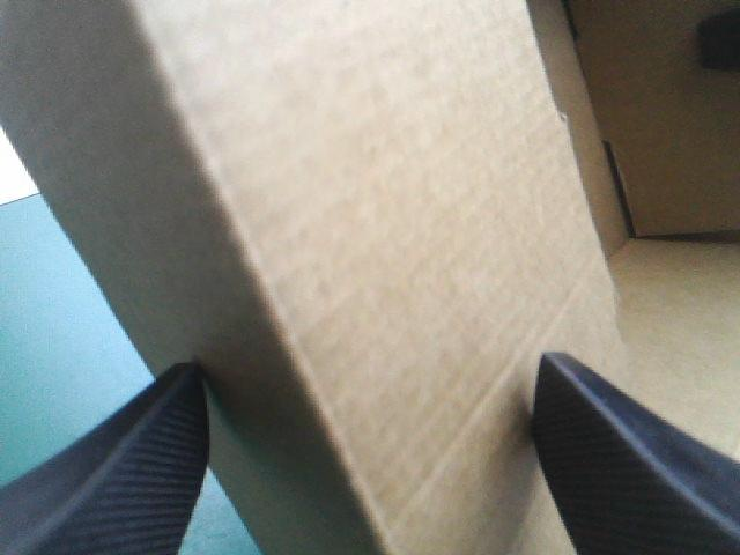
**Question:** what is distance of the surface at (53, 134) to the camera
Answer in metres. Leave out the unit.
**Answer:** 0.115

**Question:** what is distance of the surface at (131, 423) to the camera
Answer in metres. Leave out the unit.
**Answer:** 0.091

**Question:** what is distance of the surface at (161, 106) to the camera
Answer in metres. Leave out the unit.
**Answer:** 0.079

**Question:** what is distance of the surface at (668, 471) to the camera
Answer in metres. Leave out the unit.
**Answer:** 0.074

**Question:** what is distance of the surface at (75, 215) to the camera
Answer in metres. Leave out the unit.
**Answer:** 0.130

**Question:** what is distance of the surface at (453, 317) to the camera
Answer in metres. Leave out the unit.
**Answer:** 0.115

